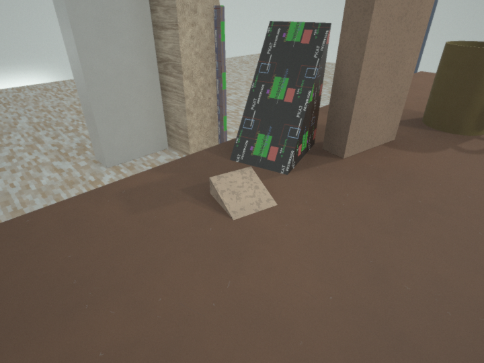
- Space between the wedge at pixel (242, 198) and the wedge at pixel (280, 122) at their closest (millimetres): 33
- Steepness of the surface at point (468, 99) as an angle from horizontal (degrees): 89
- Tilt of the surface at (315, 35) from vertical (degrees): 34
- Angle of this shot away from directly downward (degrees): 59
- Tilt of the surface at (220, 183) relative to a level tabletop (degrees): 21
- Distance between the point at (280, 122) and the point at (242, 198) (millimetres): 111
